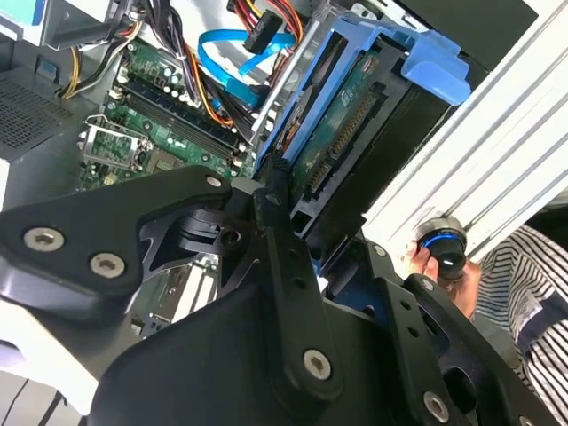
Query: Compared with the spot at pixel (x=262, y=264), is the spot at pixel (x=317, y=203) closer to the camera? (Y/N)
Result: N.
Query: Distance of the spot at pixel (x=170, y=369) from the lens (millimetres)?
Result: Its depth is about 58 mm.
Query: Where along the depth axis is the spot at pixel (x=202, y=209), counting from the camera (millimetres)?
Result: Looks like 102 mm.
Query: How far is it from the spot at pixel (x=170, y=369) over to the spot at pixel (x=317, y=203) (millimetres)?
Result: About 76 mm, straight-line.
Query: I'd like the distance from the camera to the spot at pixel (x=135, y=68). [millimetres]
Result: It's roughly 373 mm from the lens.
